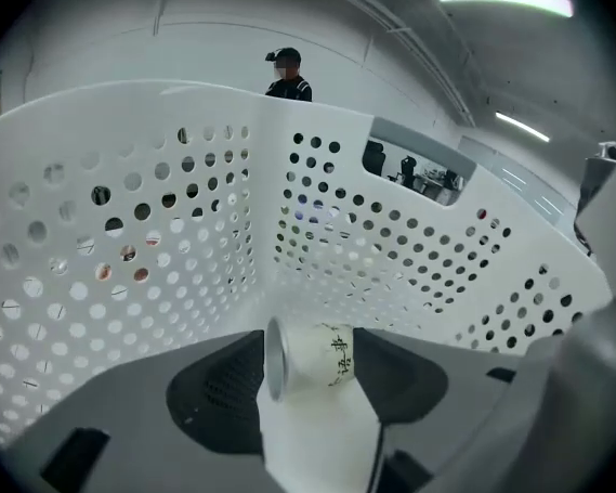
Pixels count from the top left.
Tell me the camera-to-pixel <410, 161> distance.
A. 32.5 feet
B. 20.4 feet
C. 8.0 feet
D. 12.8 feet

C. 8.0 feet

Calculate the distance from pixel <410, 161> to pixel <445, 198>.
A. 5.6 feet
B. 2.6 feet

A. 5.6 feet

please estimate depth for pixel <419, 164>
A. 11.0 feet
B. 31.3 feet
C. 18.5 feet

A. 11.0 feet

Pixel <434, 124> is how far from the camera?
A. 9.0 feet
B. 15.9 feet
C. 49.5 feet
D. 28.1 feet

A. 9.0 feet

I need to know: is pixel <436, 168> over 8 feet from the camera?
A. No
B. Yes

B. Yes

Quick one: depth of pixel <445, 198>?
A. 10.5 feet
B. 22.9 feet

A. 10.5 feet

